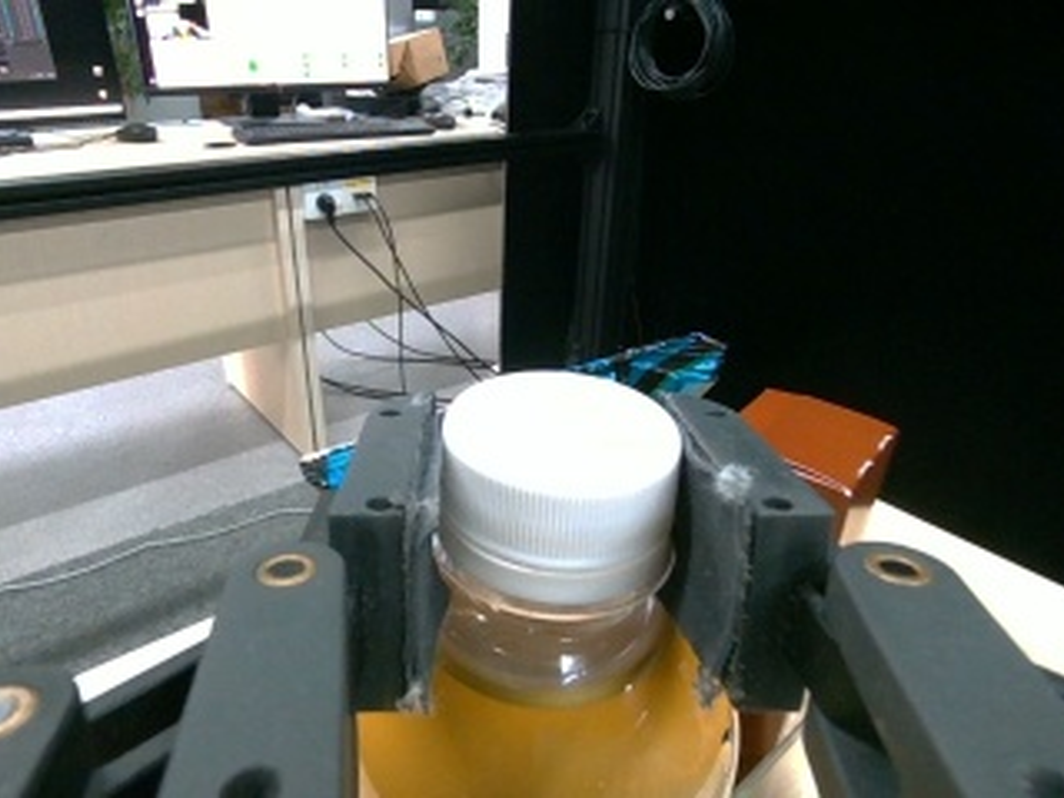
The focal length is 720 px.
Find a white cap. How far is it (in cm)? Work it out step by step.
Location: (560, 473)
Endpoints: (445, 484), (674, 492)
Span in pixels = sqrt((674 - 445)**2 + (492 - 484)**2) = 229 px
True span ~ 2.5 cm
Depth = focal length * true span / span in pixels = 720 * 2.5 / 229 = 7.9 cm
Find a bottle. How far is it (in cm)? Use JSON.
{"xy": [570, 713], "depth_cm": 8.3}
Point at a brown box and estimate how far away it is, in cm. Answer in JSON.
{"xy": [417, 58], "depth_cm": 190.6}
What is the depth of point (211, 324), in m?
1.527
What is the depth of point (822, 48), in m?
1.074
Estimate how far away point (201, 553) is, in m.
1.487
